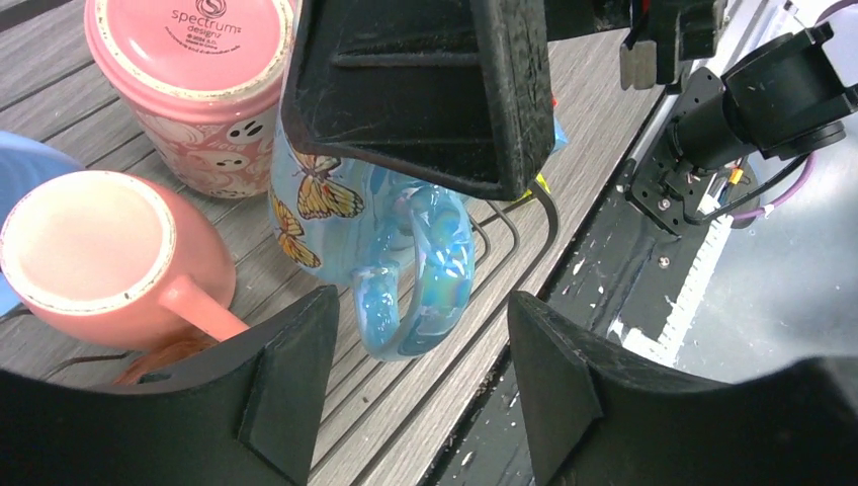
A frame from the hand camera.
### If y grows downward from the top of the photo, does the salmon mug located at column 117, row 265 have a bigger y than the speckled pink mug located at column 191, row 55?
yes

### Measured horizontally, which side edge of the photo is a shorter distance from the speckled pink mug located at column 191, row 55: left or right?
left

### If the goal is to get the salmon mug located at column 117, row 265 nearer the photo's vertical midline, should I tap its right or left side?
left

